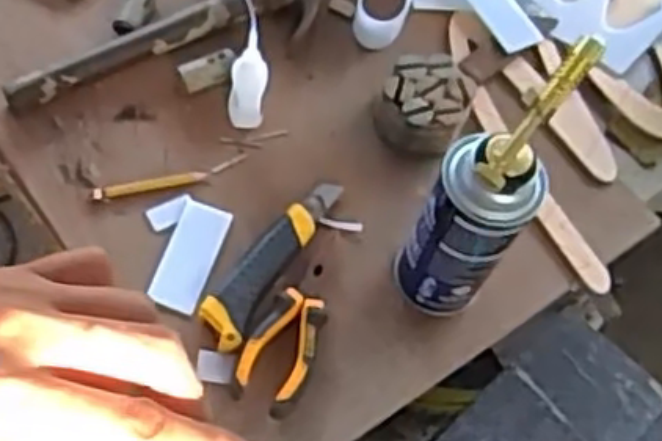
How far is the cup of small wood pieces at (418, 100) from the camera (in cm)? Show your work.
Opposite edges: (425, 54), (425, 158)
Real span ≈ 8.7 cm
Span in the image = 158 - 54 = 104 px
Focal length ≈ 980 px
Depth = focal length × real span / span in the image = 980 × 8.7 / 104 = 82.0 cm
